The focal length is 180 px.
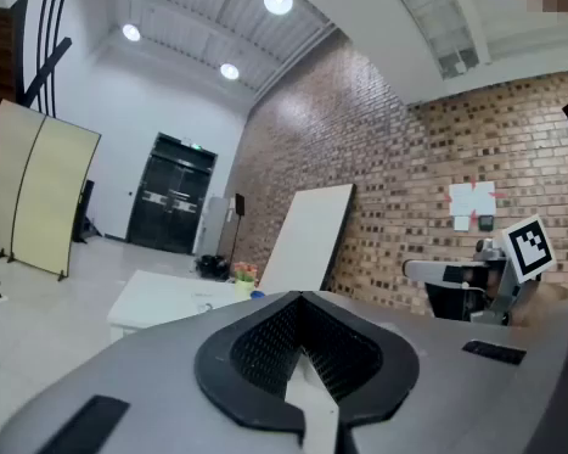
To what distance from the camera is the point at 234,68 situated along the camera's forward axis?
12.706 ft

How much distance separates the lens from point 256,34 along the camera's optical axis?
3.296 metres

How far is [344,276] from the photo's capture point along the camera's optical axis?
1589 millimetres

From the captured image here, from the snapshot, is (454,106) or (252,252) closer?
(454,106)

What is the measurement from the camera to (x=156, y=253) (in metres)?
4.341

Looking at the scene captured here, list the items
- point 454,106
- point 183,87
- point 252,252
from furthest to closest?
1. point 183,87
2. point 252,252
3. point 454,106

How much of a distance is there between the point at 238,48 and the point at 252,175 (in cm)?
400.1

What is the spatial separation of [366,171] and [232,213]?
139.68 inches

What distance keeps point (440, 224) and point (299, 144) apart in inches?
87.75

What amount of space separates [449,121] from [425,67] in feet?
1.480

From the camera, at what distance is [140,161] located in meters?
4.278

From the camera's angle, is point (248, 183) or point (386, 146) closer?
point (386, 146)

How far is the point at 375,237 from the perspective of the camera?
4.616 feet

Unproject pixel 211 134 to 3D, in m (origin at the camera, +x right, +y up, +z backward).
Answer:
(-2.419, 2.937, -5.306)

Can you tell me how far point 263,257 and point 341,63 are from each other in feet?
10.889

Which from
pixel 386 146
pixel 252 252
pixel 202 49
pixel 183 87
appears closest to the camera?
pixel 386 146

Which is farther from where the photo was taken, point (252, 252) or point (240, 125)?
point (240, 125)

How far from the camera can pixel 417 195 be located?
114.7 cm

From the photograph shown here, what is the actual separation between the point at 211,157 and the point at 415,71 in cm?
576.4

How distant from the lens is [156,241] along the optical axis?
15.749 ft

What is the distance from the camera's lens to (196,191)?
5.334 m

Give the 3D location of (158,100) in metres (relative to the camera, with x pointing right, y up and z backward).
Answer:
(-3.883, 3.664, -4.197)

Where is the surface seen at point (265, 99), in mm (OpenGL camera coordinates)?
(-608, 3831, -4741)
